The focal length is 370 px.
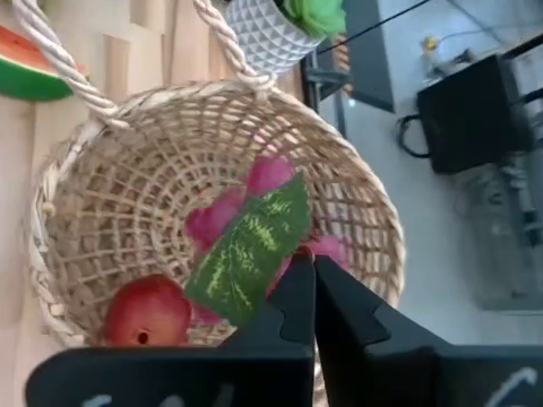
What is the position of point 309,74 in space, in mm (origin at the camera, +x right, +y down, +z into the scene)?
(68, -228, 649)

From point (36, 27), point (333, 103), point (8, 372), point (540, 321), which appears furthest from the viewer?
point (540, 321)

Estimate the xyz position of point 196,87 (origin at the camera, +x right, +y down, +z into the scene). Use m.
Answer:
(-0.052, -0.081, 0.258)

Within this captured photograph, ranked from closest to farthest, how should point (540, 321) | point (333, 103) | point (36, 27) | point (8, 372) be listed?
1. point (36, 27)
2. point (8, 372)
3. point (333, 103)
4. point (540, 321)

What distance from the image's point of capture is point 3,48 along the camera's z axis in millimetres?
361

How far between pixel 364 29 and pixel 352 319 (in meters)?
2.760

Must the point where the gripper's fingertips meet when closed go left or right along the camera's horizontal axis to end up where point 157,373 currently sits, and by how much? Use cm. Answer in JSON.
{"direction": "left", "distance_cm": 2.5}

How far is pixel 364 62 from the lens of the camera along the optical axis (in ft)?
7.942

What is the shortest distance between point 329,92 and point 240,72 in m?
0.473

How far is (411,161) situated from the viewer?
2441mm

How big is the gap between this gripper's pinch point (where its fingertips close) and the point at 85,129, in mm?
177

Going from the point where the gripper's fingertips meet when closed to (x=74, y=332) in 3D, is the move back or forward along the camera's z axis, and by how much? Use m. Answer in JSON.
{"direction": "forward", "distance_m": 0.099}

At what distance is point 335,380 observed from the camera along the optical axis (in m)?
0.078

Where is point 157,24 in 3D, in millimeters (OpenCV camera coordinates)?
(-157, -248, 514)

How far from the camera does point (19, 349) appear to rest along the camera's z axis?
0.347 metres

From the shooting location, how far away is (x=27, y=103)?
1.305ft

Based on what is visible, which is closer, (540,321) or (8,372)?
(8,372)

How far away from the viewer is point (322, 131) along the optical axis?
0.303 m

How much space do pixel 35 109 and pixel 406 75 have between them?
2760mm

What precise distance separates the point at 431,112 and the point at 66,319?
275.9 cm

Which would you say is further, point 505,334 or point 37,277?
point 505,334

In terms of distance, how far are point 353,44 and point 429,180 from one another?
1.046 m

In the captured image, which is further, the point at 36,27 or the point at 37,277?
the point at 37,277

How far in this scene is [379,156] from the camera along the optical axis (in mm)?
2255

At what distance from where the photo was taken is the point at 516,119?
2.166 meters

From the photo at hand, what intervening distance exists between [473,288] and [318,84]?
7.957ft

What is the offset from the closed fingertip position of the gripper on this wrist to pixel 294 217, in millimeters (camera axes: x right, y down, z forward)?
(-6, -14, 19)
